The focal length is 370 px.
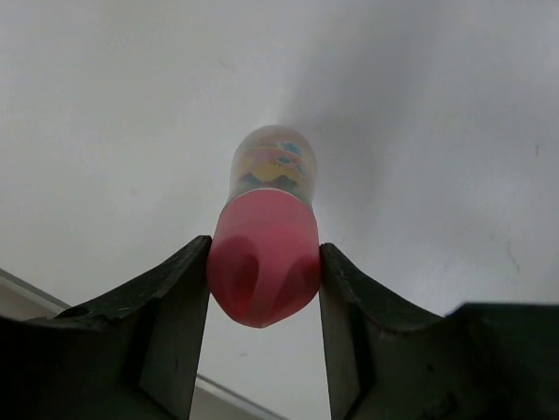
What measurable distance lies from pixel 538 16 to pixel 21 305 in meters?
0.592

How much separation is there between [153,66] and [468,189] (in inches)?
12.04

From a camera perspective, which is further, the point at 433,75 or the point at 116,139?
the point at 116,139

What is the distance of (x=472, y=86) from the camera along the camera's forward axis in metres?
0.306

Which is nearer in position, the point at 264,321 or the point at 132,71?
the point at 264,321

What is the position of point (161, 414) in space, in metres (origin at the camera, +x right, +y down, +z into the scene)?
(-0.028, 0.049, 0.088)

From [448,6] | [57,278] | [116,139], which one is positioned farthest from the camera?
[57,278]

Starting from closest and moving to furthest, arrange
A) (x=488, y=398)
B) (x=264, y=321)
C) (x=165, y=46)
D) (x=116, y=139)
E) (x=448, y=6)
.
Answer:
(x=488, y=398)
(x=264, y=321)
(x=448, y=6)
(x=165, y=46)
(x=116, y=139)

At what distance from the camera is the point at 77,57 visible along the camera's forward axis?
0.344 metres

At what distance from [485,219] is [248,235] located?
0.929ft

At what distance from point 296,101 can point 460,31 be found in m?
0.146

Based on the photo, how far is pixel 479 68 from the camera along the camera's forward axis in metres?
0.303

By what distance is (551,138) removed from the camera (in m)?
0.306

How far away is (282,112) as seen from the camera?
0.331m

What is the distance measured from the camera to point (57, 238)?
1.269ft

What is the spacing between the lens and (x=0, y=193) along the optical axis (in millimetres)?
385

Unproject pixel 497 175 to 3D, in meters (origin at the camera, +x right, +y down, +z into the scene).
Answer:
(0.190, -0.030, 0.318)

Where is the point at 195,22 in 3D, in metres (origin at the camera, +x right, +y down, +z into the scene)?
(-0.075, -0.167, 0.324)

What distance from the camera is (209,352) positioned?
1.285 ft

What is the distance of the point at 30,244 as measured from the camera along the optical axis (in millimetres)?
393

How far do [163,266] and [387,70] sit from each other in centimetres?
27.3

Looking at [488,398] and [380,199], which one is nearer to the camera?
[488,398]

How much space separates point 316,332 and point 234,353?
9.2 cm
